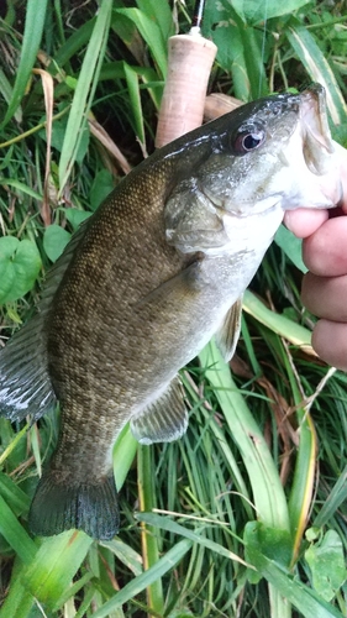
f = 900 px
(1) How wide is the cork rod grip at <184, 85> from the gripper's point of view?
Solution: 2.5 centimeters
